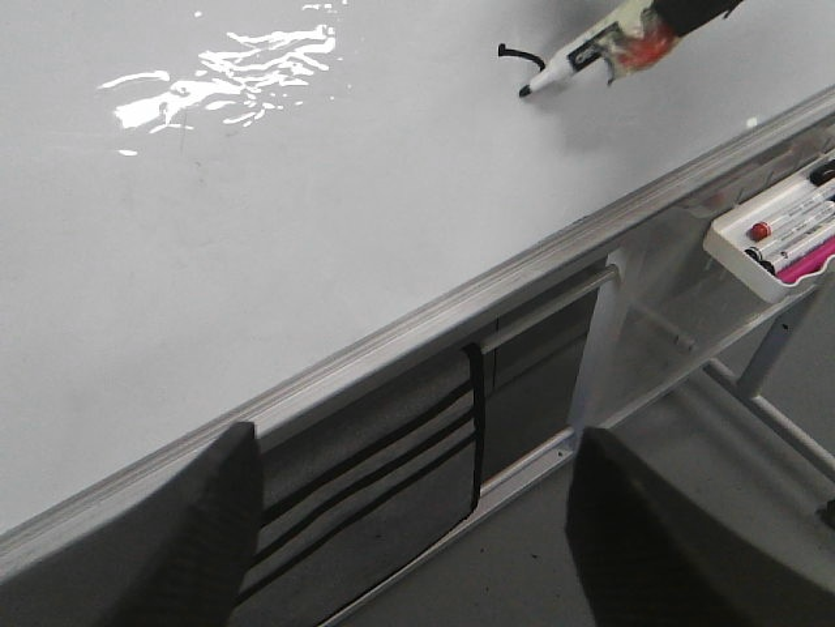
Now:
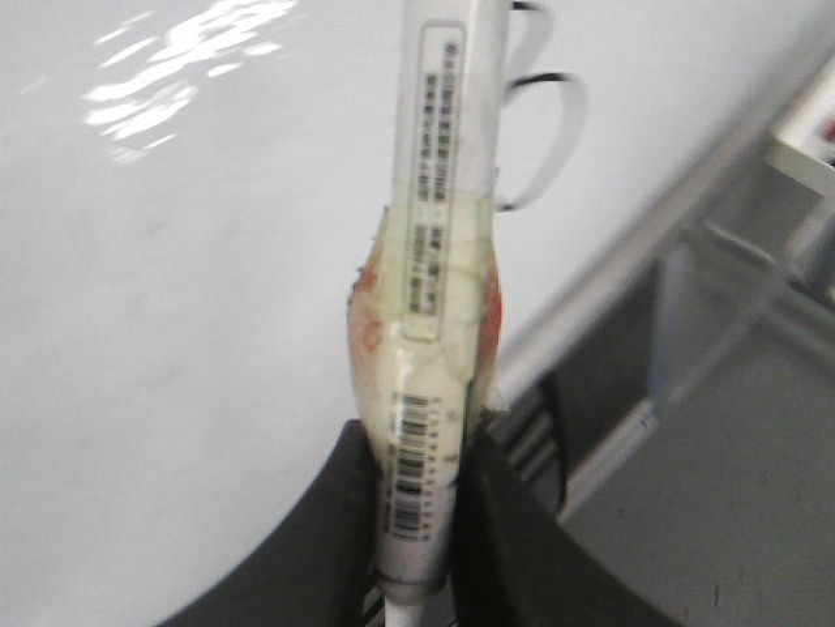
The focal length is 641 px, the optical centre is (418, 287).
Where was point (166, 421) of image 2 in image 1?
[198, 273]
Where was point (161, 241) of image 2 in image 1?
[227, 144]
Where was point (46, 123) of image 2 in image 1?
[174, 46]
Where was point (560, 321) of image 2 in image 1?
[494, 287]
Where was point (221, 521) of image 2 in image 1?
[217, 362]
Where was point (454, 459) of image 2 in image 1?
moved
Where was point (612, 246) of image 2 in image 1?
[543, 242]
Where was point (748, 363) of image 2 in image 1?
[674, 448]
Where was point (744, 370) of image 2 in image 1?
[669, 453]
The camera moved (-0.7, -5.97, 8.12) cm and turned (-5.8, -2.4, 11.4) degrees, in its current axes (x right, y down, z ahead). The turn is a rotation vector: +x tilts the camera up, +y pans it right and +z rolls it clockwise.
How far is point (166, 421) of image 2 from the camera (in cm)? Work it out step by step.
Same point in image 1: (198, 273)
Lens distortion: small
Without the rotation = (198, 273) rotated by (5.8, 2.4, -11.4) degrees = (222, 250)
Disparity in y = 250 - 421 = -171 px
Pixels from centre = 250 - 287 = -37 px
Depth = (focal length × move down - pixels from centre × move ahead) / disparity = (641 × (-5.97) - (-37) × 8.12) / (-171) = (-3826.77 - (-300.44)) / (-171) = -3526.33 / (-171) = 20.6 cm
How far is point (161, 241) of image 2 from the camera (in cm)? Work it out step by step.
Same point in image 1: (227, 144)
Lens distortion: small
Without the rotation = (227, 144) rotated by (5.8, 2.4, -11.4) degrees = (220, 116)
Disparity in y = 116 - 241 = -125 px
Pixels from centre = 116 - 287 = -171 px
Depth = (focal length × move down - pixels from centre × move ahead) / disparity = (641 × (-5.97) - (-171) × 8.12) / (-125) = (-3826.77 - (-1388.52)) / (-125) = -2438.25 / (-125) = 19.5 cm
